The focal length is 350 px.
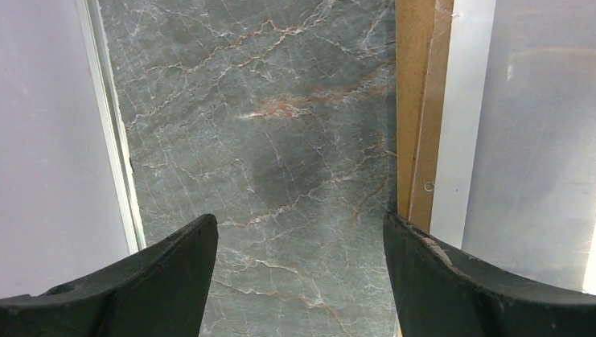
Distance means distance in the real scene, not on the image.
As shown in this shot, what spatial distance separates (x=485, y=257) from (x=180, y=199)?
15.9 centimetres

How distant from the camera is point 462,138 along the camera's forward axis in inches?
5.03

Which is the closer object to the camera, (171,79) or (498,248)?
(498,248)

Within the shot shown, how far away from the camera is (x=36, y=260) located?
0.252m

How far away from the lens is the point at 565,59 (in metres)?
0.109

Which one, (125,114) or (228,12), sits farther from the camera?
(125,114)

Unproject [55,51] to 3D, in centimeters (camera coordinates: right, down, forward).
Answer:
(-16.9, -8.2, 24.5)

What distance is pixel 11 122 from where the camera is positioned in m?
0.230

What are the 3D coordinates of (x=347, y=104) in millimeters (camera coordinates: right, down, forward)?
(21, -26, 144)

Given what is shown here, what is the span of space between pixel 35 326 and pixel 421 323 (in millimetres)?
93

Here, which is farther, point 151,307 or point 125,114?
point 125,114

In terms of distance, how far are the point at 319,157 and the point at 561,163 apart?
90 millimetres

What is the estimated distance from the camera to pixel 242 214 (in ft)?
0.608

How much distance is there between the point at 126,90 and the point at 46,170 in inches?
4.37

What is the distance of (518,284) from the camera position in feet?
0.242

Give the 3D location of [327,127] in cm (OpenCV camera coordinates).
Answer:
(1.3, -1.8, 15.1)

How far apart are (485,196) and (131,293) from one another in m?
0.121

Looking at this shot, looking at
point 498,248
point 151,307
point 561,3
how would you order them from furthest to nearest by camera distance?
point 498,248, point 561,3, point 151,307

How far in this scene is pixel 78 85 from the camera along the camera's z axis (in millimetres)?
263

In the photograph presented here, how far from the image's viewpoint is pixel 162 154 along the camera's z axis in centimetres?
19.9

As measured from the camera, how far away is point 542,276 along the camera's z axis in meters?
0.128

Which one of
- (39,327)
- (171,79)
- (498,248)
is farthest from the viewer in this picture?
(171,79)

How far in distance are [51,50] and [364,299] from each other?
0.857 ft
